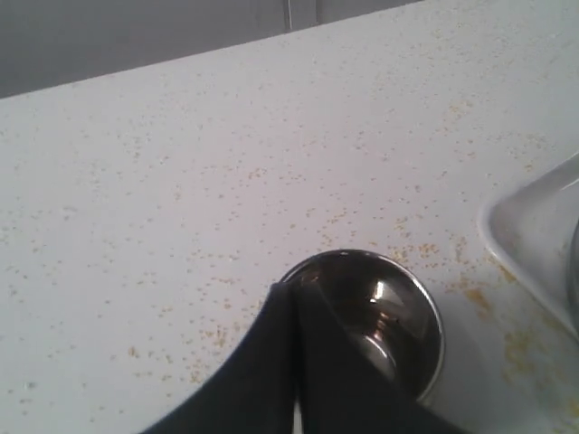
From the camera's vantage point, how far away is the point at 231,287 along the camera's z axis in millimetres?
261

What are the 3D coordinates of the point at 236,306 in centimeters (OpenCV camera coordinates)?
(-2.9, 6.2, 25.3)

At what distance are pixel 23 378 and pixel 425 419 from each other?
0.245 metres

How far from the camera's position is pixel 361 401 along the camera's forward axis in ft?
0.219

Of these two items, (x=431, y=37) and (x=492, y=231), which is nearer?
(x=492, y=231)

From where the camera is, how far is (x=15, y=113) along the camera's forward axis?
1.212ft

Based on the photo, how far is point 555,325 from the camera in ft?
0.770

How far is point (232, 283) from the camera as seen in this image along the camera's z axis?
263 mm

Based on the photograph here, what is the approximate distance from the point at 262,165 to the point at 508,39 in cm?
24.3

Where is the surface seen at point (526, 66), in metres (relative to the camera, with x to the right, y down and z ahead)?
(0.190, -0.105, 0.361)

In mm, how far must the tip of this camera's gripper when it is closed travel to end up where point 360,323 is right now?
107

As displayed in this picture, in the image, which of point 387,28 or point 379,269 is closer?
point 379,269

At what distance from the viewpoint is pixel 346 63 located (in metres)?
0.381

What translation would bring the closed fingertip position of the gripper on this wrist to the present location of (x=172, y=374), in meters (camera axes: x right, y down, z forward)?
(-0.062, 0.060, 0.113)

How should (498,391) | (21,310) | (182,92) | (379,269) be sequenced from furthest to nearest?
(182,92) → (21,310) → (498,391) → (379,269)

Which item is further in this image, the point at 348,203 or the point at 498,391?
the point at 348,203

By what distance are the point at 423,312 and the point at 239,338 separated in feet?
0.352

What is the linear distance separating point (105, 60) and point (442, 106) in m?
0.648

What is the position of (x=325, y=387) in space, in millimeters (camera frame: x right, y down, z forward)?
(6, 30, 71)

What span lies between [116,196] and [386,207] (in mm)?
183

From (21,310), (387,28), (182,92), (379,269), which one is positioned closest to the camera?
(379,269)

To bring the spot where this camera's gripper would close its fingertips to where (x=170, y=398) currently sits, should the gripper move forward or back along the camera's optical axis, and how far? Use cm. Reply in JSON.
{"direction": "forward", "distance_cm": 10.6}

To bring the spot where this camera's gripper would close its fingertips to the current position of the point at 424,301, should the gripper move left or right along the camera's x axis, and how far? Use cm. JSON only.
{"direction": "right", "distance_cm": 5.1}

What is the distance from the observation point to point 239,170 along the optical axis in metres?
0.316

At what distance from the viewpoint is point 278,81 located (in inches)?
14.69

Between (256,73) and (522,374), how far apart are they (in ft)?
0.947

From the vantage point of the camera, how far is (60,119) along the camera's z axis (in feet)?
1.185
